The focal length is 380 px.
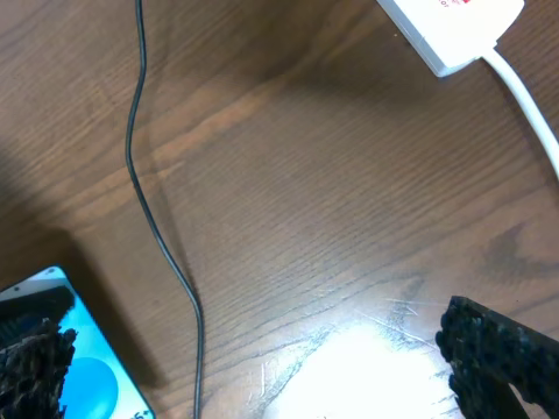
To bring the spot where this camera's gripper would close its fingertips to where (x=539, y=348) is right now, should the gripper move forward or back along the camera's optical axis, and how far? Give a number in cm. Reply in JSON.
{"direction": "back", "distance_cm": 2.1}

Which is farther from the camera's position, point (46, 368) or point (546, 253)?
point (546, 253)

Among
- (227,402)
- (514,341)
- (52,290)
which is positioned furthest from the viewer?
(227,402)

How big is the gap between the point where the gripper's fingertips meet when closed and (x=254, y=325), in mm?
227

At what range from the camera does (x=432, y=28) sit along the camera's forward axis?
269 millimetres

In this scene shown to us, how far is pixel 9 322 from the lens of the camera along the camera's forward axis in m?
0.249

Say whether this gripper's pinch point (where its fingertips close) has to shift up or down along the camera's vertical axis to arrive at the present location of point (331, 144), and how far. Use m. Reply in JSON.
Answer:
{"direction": "up", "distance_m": 0.085}

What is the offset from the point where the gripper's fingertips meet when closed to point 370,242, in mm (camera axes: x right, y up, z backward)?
(80, 9, -206)

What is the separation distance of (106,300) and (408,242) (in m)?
0.263

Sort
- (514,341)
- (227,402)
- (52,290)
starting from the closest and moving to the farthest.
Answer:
(514,341) < (52,290) < (227,402)

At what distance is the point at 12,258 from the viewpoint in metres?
0.343

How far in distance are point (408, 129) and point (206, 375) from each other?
25.8 centimetres

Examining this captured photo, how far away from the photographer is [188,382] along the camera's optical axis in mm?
321

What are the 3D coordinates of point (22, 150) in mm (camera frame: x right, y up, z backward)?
(-250, 57, -341)

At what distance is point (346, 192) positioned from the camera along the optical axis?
0.302 metres

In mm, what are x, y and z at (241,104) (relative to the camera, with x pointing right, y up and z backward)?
(-32, 88, -313)

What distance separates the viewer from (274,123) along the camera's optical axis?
1.015 feet

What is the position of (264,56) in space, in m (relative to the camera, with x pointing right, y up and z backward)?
(-0.013, 0.126, -0.310)

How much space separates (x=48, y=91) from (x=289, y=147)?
238 millimetres

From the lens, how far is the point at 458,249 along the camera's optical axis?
292 mm

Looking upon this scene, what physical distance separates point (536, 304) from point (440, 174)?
0.112 meters

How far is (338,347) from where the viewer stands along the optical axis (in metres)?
0.304

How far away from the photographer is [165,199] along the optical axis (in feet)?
1.056

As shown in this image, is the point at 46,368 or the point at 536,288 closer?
the point at 46,368

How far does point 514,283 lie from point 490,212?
0.174ft

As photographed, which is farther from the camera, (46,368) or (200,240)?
(200,240)

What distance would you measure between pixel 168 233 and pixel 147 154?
73 millimetres
